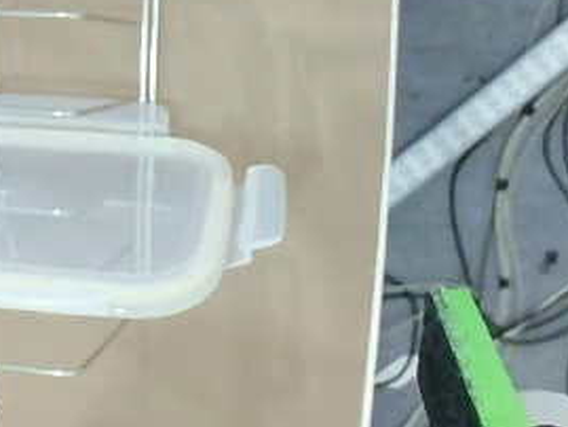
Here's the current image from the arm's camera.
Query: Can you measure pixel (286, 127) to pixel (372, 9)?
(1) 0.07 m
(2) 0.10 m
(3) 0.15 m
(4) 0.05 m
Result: (1)
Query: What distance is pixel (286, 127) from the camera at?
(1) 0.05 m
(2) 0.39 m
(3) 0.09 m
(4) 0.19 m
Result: (2)
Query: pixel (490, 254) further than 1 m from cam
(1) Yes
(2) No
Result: (1)
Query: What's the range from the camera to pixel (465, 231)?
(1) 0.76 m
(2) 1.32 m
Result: (2)
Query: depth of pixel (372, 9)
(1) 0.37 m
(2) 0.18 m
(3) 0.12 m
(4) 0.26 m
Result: (1)
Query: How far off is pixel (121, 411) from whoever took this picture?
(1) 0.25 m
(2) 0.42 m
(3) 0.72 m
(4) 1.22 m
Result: (2)
